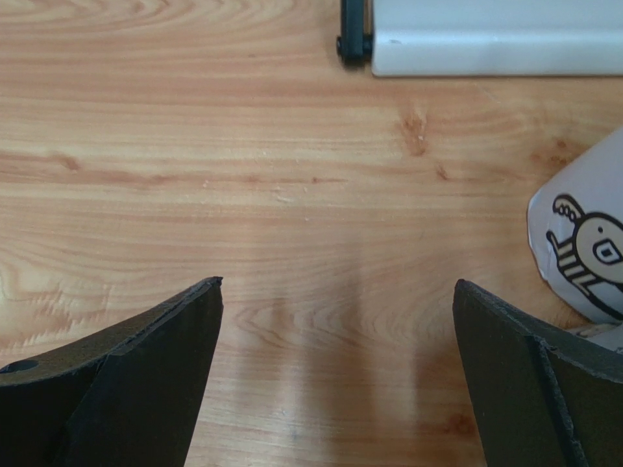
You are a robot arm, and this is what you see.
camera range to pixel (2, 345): 0.240 m
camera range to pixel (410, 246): 0.240 m
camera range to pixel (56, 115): 0.272 m
